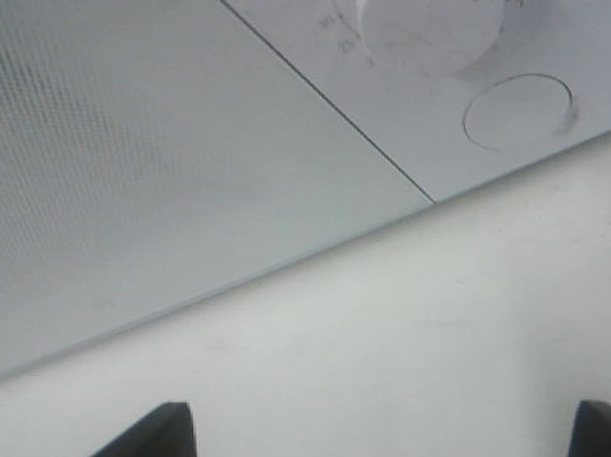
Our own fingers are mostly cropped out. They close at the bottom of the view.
[request] Align with the round button seen at (516, 113): left or right?
[reply] right
[request] From the wrist camera view, is the knob seen at (429, 33) on the gripper's left side? (Y/N)
[reply] N
